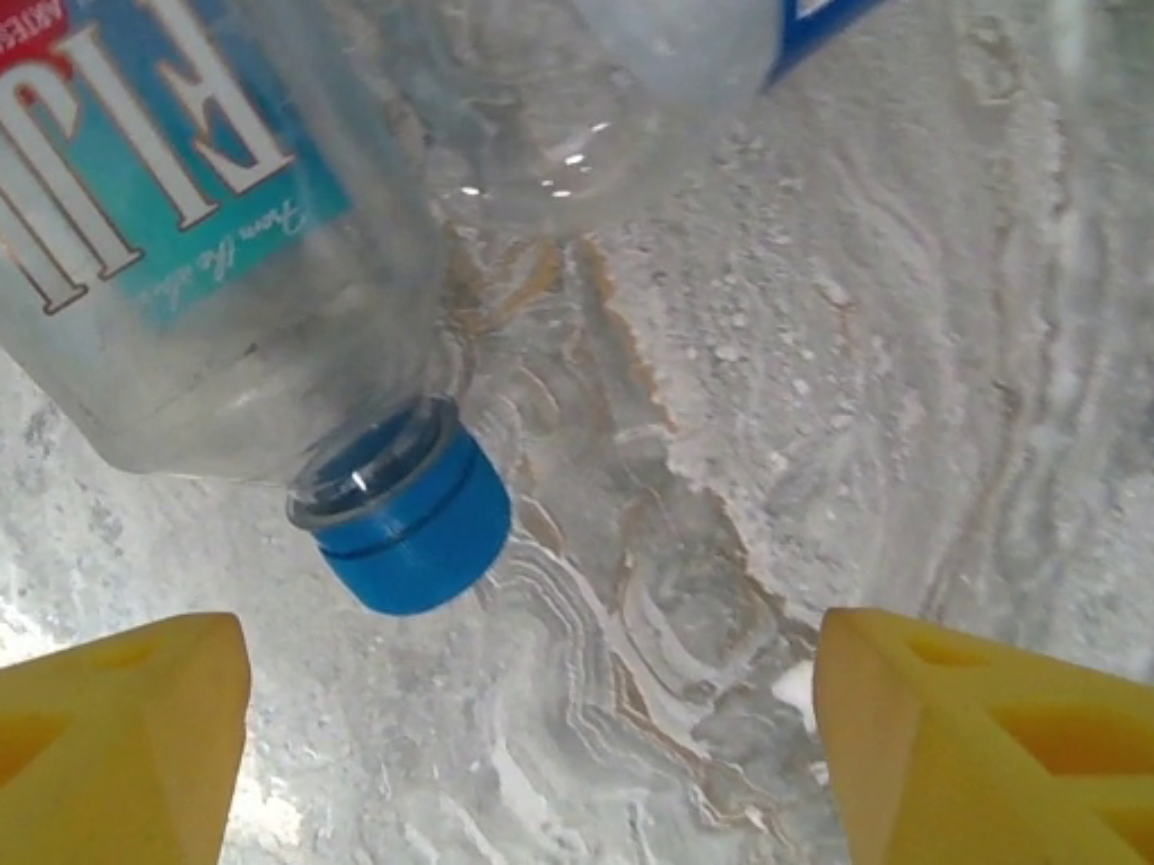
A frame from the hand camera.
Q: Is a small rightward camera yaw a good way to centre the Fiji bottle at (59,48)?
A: no
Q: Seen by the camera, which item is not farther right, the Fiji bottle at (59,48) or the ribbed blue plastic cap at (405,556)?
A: the Fiji bottle
